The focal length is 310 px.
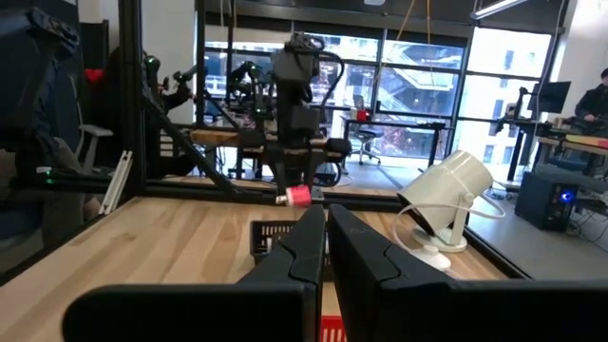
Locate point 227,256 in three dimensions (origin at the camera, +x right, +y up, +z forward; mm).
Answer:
(-121, -144, 501)

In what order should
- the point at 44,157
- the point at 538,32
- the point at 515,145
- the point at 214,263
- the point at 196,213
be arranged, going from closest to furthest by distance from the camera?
the point at 214,263
the point at 196,213
the point at 44,157
the point at 515,145
the point at 538,32

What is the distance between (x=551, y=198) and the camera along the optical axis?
2.787 meters

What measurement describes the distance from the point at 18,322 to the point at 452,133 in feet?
15.053

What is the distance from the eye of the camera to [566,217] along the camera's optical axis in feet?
9.252

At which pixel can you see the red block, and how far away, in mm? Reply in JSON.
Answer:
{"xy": [298, 196], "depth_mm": 476}

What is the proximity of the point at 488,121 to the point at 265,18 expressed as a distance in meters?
3.270

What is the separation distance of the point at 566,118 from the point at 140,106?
402.9cm

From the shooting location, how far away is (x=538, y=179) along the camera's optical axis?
2926mm

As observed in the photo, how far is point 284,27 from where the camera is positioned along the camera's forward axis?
4.022m

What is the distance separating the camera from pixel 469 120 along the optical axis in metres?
4.193

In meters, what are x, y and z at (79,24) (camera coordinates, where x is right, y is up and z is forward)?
(-2.341, 1.510, 3.213)

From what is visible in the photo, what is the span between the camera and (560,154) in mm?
3213

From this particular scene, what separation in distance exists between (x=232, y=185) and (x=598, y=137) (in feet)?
12.011

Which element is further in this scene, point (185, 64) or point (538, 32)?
point (538, 32)

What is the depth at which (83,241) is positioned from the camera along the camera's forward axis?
505 mm

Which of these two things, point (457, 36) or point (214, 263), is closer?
point (214, 263)

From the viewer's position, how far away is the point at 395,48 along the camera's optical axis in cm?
409.2
